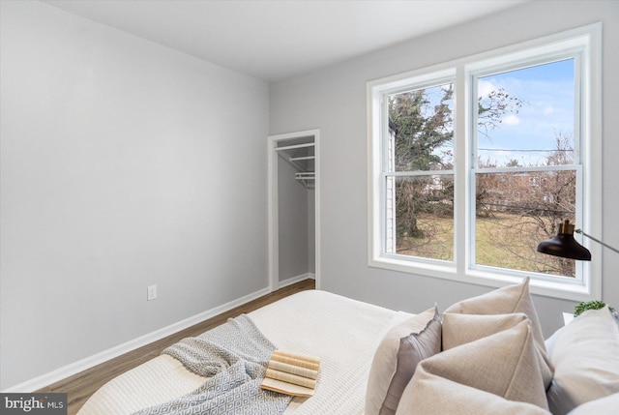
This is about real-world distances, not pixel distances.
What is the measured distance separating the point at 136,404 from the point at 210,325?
80.3 inches

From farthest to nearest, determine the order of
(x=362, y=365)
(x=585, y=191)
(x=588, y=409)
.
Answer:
1. (x=585, y=191)
2. (x=362, y=365)
3. (x=588, y=409)

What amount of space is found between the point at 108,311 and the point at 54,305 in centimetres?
38

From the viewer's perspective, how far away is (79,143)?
2342 millimetres

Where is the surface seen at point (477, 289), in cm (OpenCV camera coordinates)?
(138, 68, 256)

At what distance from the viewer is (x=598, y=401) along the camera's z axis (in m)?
0.71

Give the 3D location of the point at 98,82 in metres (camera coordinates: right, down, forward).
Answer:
(-1.65, -0.98, 2.43)

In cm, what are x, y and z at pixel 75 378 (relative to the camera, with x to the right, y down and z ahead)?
(-170, 125, 227)

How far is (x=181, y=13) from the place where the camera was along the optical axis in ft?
7.66

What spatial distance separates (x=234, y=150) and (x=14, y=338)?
237 cm

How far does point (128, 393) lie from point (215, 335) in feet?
1.59

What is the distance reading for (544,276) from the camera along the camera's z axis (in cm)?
240

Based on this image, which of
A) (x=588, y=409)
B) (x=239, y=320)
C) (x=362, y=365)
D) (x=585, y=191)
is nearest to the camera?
(x=588, y=409)

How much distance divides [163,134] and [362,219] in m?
2.06

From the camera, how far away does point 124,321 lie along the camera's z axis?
263 centimetres

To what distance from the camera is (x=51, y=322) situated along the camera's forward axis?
87.4 inches

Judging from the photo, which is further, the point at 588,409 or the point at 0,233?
the point at 0,233

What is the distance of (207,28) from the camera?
2564 mm

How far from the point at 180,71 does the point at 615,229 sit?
3.66m

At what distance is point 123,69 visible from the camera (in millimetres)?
2586

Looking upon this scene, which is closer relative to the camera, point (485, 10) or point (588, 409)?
point (588, 409)

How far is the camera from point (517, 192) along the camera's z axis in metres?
2.49

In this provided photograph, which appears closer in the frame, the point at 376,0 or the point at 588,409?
the point at 588,409
